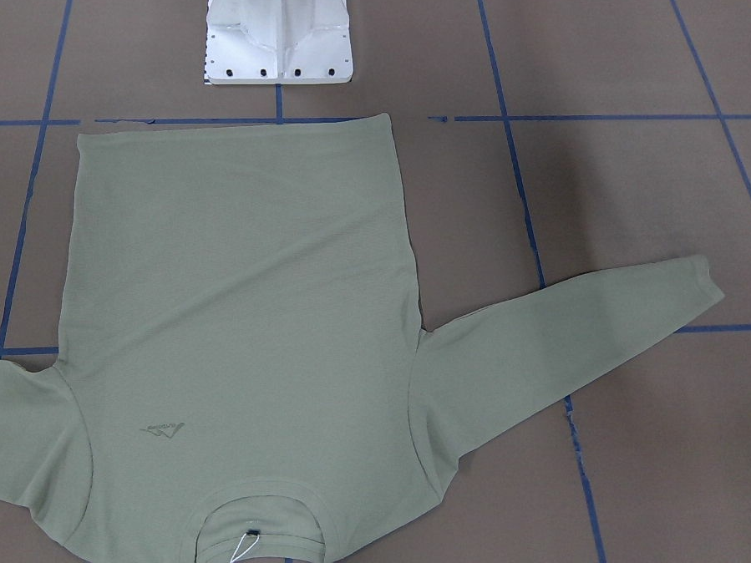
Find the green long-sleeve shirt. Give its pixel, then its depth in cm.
(242, 357), 81.8 cm
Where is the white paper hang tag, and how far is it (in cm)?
(257, 532), 72.3 cm
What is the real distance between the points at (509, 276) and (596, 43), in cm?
55.1
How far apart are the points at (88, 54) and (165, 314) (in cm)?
53.2
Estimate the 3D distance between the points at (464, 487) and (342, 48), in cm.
76.7
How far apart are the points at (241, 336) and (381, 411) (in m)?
0.224
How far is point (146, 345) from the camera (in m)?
0.820
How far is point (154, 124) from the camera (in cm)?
97.8
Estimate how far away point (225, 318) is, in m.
0.837
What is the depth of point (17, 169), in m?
0.932
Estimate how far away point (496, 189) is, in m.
0.962
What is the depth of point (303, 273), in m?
0.873
